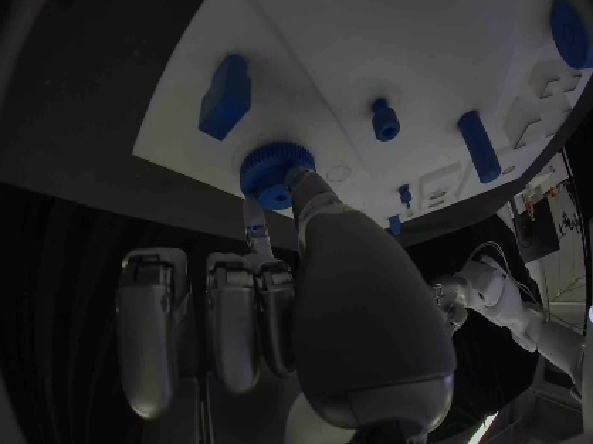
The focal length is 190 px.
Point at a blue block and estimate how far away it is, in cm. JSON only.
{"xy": [226, 101], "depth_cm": 5.9}
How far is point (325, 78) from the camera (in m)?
0.07
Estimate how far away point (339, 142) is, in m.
0.13
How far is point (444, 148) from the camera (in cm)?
12.1
